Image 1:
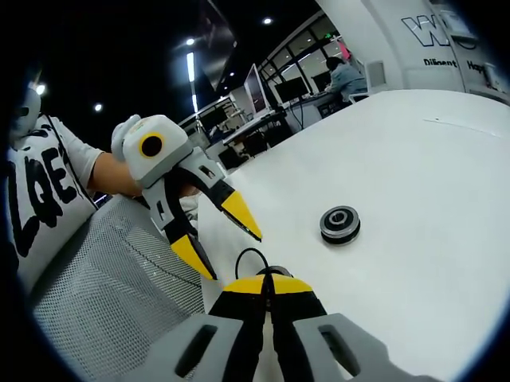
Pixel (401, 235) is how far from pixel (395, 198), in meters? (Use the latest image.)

Taking depth into account, pixel (395, 198) and pixel (401, 235) are 0.058 m apart.

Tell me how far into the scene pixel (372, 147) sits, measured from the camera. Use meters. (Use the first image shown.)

From the lens, pixel (372, 147) is about 0.273 m away.

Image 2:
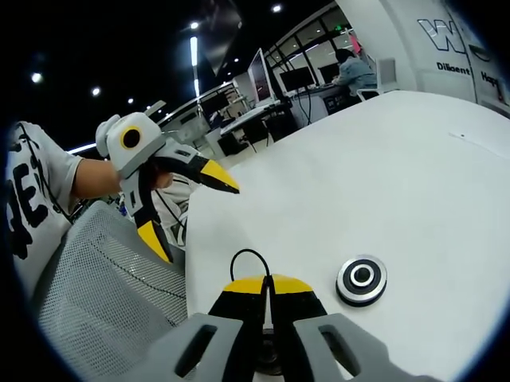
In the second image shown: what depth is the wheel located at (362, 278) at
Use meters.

The wheel located at (362, 278) is at a depth of 0.102 m.

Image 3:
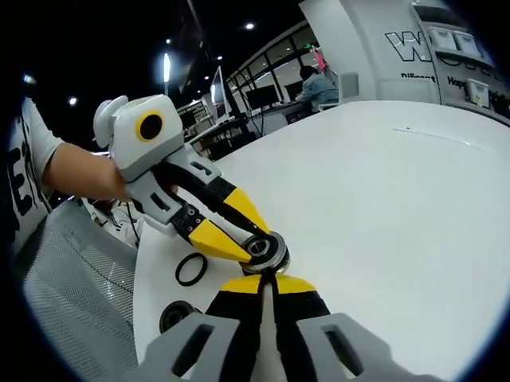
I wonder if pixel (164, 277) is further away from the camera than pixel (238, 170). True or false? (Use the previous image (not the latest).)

False

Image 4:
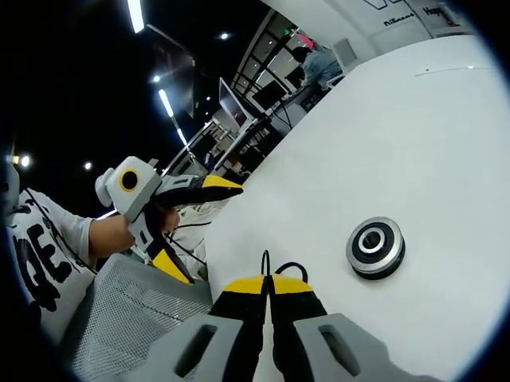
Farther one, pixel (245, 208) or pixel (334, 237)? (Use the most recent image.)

Between pixel (245, 208) and pixel (334, 237), the more distant from the lens is pixel (245, 208).

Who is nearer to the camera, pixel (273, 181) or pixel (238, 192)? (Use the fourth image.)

When pixel (273, 181) and pixel (238, 192) are compared by distance to the camera, the closer is pixel (238, 192).

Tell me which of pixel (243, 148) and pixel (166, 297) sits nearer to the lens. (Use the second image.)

In the depth comparison of pixel (243, 148) and pixel (166, 297), the closer one is pixel (166, 297).

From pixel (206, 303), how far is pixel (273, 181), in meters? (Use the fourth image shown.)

Pixel (206, 303) and pixel (273, 181) are 0.280 m apart.

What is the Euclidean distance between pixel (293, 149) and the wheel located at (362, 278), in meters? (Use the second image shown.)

The straight-line distance between pixel (293, 149) and the wheel located at (362, 278) is 0.370 m.

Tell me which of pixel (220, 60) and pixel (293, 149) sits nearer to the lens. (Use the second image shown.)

Looking at pixel (220, 60) and pixel (293, 149), the camera sits closer to pixel (293, 149).

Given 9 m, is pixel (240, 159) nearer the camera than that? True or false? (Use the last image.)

True

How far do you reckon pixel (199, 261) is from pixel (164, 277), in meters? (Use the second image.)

The vector from pixel (199, 261) to pixel (164, 277) has a length of 0.069 m.

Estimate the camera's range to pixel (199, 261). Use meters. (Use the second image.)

Pixel (199, 261) appears at a camera distance of 0.229 m.

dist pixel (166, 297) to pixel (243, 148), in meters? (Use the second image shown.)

Pixel (166, 297) and pixel (243, 148) are 3.712 m apart.

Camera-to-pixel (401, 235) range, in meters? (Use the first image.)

In camera coordinates, pixel (401, 235) has a depth of 0.117 m.

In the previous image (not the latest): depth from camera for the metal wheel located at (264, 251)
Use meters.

The distance between the camera and the metal wheel located at (264, 251) comes out to 0.128 m.

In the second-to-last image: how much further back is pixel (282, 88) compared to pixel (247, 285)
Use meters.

The depth of pixel (282, 88) exceeds that of pixel (247, 285) by 3.493 m.

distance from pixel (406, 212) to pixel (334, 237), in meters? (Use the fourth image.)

The real-world distance between pixel (406, 212) and pixel (334, 237) is approximately 0.071 m.

